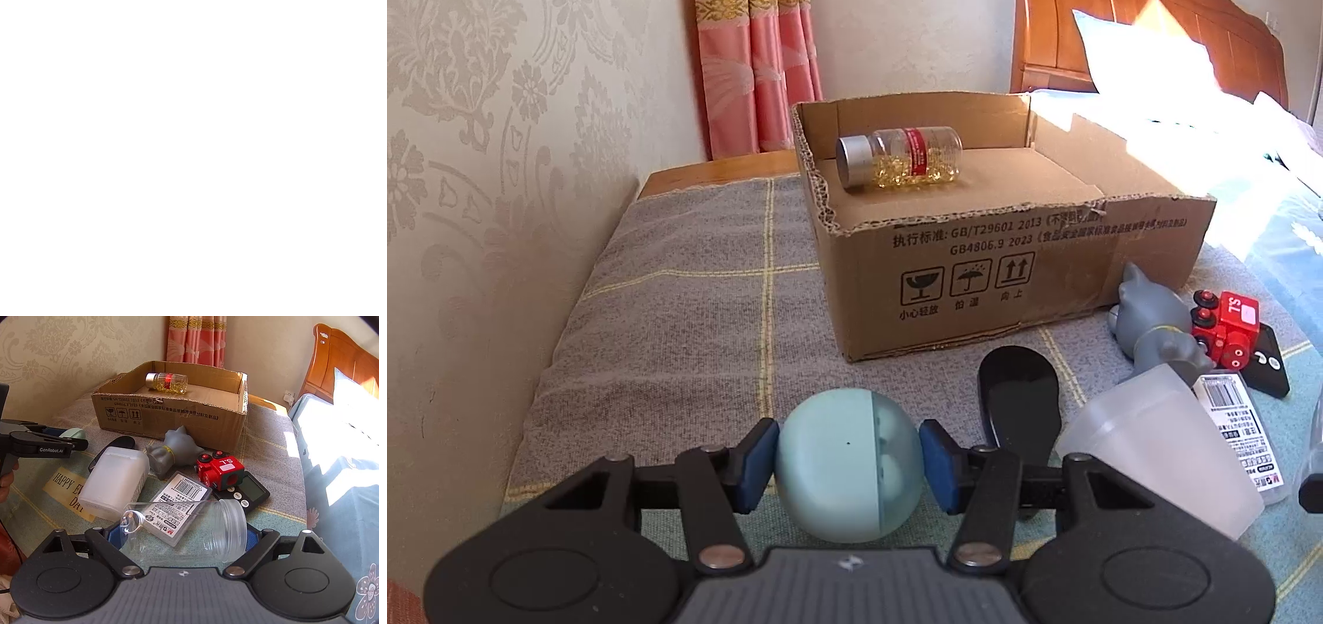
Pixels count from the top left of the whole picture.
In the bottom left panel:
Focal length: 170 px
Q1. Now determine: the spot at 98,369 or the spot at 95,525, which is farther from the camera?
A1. The spot at 98,369.

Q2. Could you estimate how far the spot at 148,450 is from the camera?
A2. 21.5 cm.

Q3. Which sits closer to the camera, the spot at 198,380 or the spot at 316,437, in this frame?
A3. The spot at 198,380.

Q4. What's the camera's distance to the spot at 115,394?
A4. 24.0 cm.

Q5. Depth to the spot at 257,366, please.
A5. 110.4 cm.

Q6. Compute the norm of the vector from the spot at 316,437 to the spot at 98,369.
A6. 102.7 cm.

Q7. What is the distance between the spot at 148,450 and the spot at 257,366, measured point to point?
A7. 138.6 cm.

